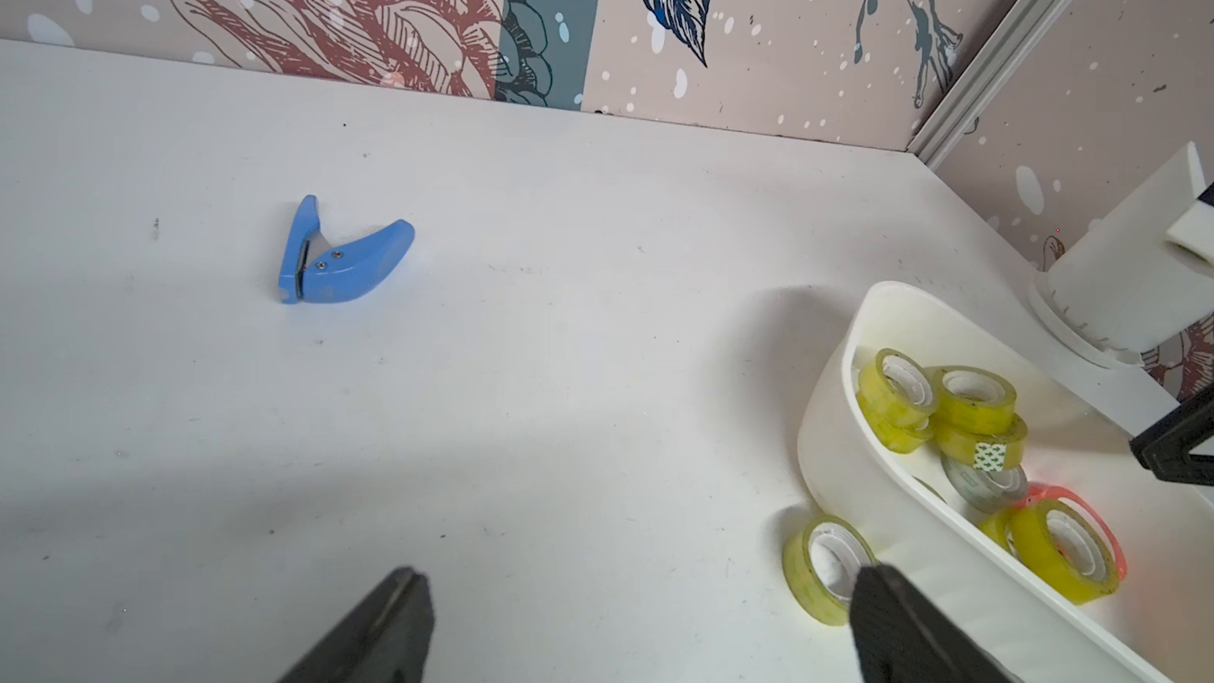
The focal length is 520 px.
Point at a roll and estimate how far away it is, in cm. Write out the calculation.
Position in the image: (825, 573)
Edges: (804, 609), (844, 522)
Size in pixels = sqrt((844 - 804)^2 + (609 - 522)^2) = 96 px
True size ≈ 4.5 cm
Distance = focal length * true size / size in pixels = 520 * 4.5 / 96 = 24.4 cm
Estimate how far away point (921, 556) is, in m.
0.24
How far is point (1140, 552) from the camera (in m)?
0.34
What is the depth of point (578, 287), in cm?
32.7
